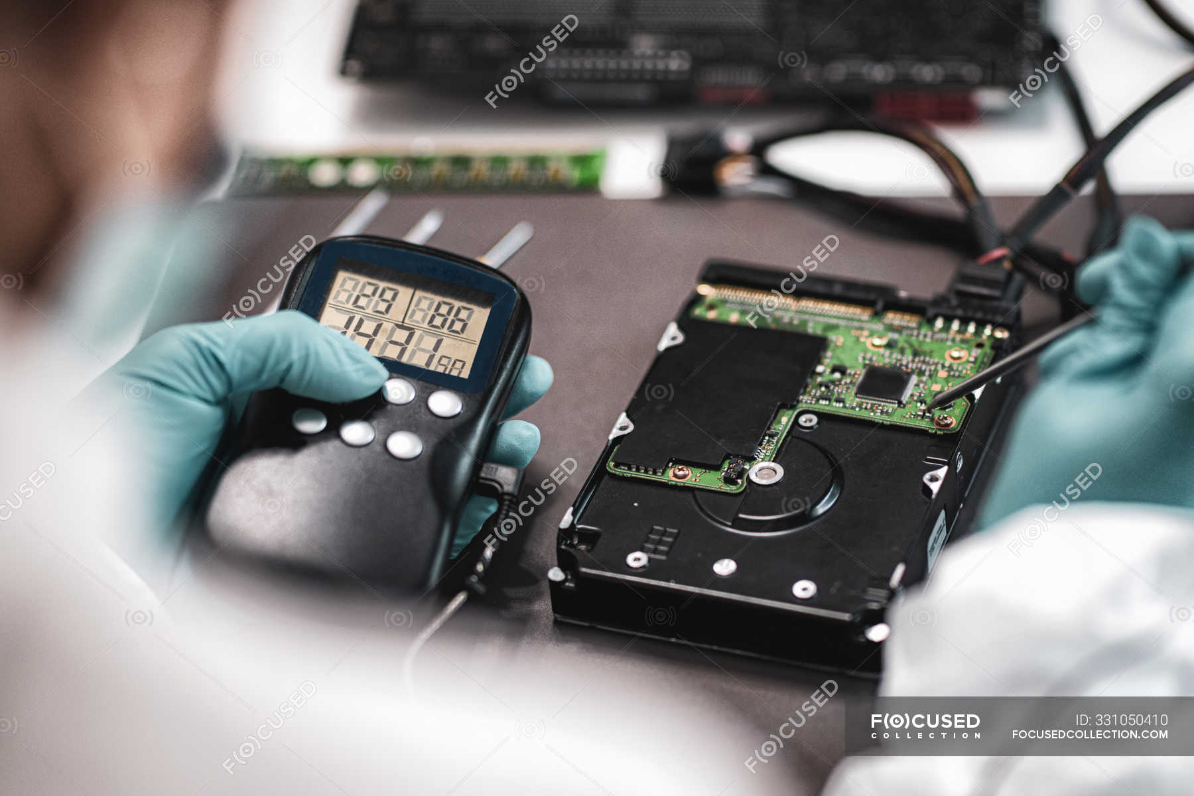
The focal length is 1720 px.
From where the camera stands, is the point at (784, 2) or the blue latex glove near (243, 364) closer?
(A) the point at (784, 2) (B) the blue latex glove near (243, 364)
(B) the blue latex glove near (243, 364)
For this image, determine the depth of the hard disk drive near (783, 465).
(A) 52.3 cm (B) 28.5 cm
(A) 52.3 cm
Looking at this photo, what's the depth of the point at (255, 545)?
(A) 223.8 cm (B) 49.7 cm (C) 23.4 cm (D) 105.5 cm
(B) 49.7 cm
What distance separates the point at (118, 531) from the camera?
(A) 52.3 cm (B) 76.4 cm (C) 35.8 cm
(A) 52.3 cm
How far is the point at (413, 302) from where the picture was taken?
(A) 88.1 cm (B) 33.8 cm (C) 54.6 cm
(C) 54.6 cm
